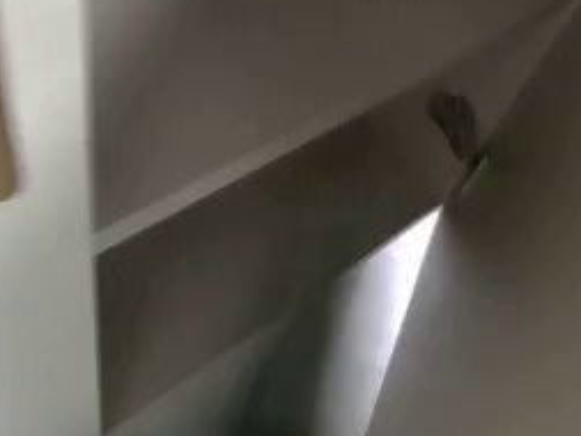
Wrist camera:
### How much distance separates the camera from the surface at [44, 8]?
0.188 metres

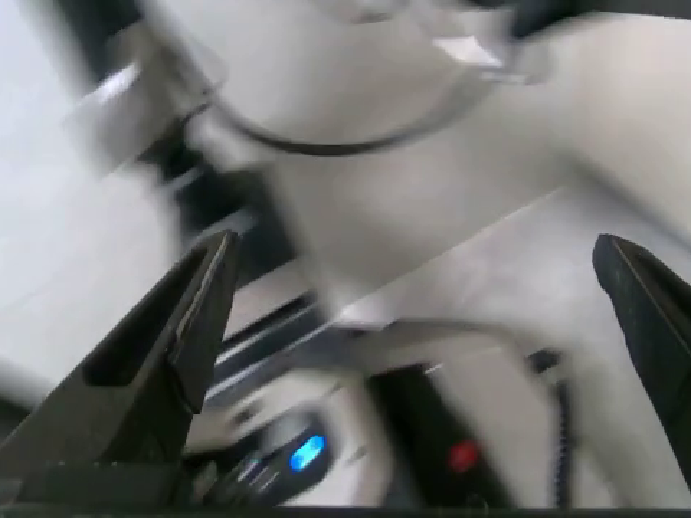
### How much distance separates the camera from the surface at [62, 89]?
0.631 metres

